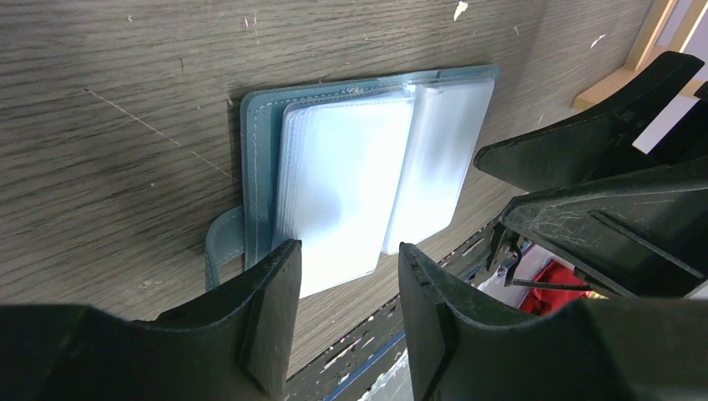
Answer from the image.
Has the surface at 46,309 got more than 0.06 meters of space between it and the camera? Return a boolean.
false
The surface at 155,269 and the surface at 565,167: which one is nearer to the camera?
the surface at 155,269
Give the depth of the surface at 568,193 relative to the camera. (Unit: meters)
0.151 meters
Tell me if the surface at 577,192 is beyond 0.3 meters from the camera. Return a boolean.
false
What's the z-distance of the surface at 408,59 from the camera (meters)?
0.154 meters
